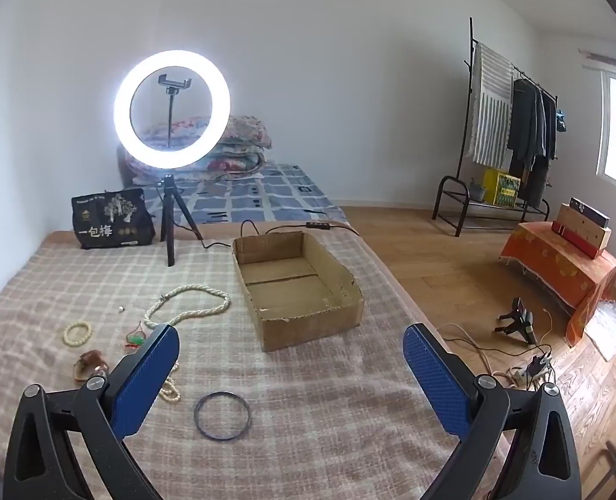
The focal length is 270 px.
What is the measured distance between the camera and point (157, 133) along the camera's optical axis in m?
1.033

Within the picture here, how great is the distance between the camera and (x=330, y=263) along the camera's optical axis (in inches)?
19.87

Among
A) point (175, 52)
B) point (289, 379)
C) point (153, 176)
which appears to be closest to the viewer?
point (289, 379)

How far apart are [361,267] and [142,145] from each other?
0.549m

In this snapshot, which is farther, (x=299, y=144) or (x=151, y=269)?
(x=299, y=144)

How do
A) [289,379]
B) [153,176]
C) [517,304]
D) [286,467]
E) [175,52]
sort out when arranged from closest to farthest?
1. [286,467]
2. [289,379]
3. [175,52]
4. [517,304]
5. [153,176]

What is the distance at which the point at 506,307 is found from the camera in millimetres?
994

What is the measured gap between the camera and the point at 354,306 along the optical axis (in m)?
0.378

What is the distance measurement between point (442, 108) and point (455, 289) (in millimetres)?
1502

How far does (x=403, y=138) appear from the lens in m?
1.808

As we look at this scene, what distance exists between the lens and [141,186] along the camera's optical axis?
3.677 feet

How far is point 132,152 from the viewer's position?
0.453 metres

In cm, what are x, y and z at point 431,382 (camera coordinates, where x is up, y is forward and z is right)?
(-4.8, 8.2, 4.6)

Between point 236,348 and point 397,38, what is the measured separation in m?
2.118

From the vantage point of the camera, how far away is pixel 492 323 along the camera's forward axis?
35.59 inches

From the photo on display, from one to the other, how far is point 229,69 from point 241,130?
25.72 inches

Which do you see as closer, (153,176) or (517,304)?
(517,304)

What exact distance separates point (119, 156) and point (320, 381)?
52.54 inches

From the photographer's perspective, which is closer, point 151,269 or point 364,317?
point 364,317

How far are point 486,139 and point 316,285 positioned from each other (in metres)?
1.864

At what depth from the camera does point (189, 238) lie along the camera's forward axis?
0.651m

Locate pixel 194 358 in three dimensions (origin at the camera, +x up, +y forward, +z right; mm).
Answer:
(-154, 329, -157)

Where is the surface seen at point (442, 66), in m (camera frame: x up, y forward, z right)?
(1.446, 1.546, 1.100)
